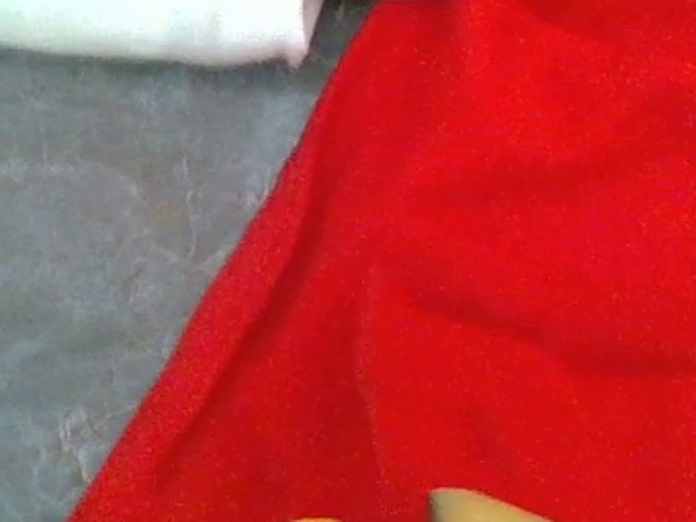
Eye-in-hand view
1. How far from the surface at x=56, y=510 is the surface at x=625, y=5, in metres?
Best guess: 0.165 metres.
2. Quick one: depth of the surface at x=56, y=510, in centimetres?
18.8 centimetres or so.
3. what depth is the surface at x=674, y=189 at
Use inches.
Depth: 6.0 inches.
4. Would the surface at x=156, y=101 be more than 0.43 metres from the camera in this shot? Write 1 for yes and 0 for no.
0
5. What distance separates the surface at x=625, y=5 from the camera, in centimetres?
Roughly 15.5 centimetres.
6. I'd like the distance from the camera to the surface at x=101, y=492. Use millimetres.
Around 176 millimetres.
